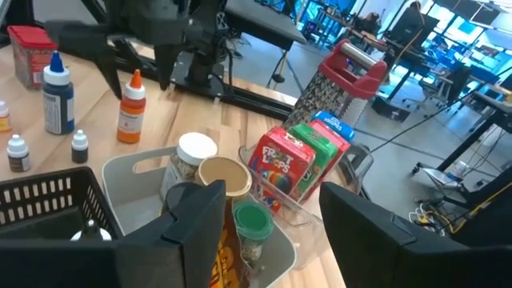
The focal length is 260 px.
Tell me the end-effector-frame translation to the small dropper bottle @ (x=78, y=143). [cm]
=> The fingertips will meet the small dropper bottle @ (x=78, y=143) after a gripper-frame move of 23.8cm to the left, 5.8cm down and 21.6cm forward.
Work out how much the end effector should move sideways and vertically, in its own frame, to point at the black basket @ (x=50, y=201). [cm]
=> In the end effector's frame, pointing the fingers straight at the black basket @ (x=50, y=201) calls for a shift of 22.9cm to the left and 9.6cm down.
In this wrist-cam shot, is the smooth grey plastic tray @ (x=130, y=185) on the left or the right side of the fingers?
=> It's left for the smooth grey plastic tray @ (x=130, y=185).
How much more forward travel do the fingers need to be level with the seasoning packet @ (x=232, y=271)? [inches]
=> Estimated 2.3in.
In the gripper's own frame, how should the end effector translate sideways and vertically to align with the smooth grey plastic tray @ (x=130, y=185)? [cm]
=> In the tool frame, pointing the fingers straight at the smooth grey plastic tray @ (x=130, y=185) calls for a shift of 15.9cm to the left and 9.7cm down.
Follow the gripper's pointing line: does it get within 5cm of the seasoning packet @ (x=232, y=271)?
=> no
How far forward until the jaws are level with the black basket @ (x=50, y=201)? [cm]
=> Close to 14.0cm.
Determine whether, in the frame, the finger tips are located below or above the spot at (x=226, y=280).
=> In the frame, the finger tips are above the spot at (x=226, y=280).
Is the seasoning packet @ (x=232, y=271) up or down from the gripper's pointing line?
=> In the tool frame, pointing straight at the seasoning packet @ (x=232, y=271) requires the gripper to move down.
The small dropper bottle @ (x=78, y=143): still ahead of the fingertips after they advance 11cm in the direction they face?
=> yes
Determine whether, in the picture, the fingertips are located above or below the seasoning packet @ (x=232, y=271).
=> The fingertips appear above the seasoning packet @ (x=232, y=271) in the picture.
